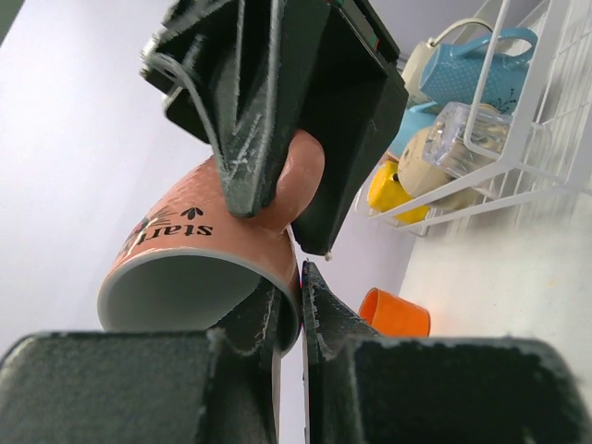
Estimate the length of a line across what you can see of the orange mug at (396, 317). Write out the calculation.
Physical size ≈ 11.0 cm
Edges: (362, 303), (429, 332)
Size in pixels = sqrt((429 - 362)^2 + (332 - 303)^2) = 73 px
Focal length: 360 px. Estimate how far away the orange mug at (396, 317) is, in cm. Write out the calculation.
Depth = focal length * physical size / size in pixels = 360 * 11.0 / 73 = 54.2 cm
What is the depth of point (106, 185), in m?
0.689
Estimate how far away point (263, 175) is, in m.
0.111
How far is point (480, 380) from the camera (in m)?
0.032
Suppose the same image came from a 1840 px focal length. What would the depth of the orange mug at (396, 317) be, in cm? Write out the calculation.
Depth = focal length * physical size / size in pixels = 1840 * 11.0 / 73 = 277.3 cm
